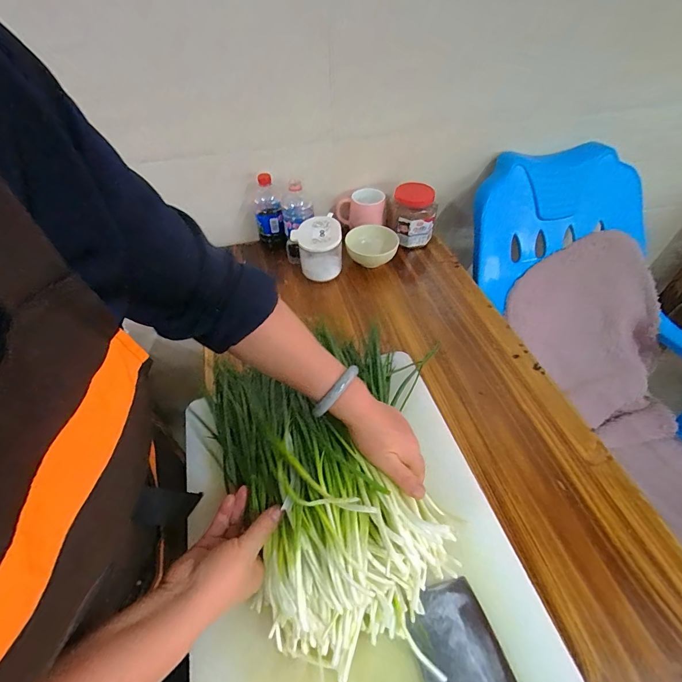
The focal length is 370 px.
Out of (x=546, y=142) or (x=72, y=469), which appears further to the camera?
(x=546, y=142)

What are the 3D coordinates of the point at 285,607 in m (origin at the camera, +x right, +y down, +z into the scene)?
(-0.053, 0.254, 0.354)

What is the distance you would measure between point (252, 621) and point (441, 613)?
205 millimetres

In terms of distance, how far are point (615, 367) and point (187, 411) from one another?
1095 millimetres

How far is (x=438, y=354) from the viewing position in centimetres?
66.5

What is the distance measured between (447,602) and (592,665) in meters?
0.17

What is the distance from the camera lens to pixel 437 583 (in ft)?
1.36

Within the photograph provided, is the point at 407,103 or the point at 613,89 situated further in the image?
the point at 613,89

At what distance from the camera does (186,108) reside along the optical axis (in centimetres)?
87.1

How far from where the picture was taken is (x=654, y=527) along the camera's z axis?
1.575 ft

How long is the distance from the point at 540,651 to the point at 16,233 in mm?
569

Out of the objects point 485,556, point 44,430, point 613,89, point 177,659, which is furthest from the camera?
point 613,89

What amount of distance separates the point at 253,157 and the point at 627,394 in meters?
1.05

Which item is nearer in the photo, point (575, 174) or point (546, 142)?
point (575, 174)

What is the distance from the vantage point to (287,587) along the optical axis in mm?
363

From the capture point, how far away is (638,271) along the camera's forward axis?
1007mm

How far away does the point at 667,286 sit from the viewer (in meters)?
1.47

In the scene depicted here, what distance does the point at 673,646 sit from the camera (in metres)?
0.40

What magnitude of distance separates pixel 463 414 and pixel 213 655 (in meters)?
0.44

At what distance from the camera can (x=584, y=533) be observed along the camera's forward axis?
1.561ft

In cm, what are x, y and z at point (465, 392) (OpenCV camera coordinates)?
(20.8, 8.6, 62.0)

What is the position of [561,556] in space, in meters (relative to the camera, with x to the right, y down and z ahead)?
(0.276, 0.269, 0.464)

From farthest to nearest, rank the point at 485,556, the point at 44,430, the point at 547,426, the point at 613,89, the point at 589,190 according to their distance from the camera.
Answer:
the point at 589,190 → the point at 613,89 → the point at 547,426 → the point at 485,556 → the point at 44,430
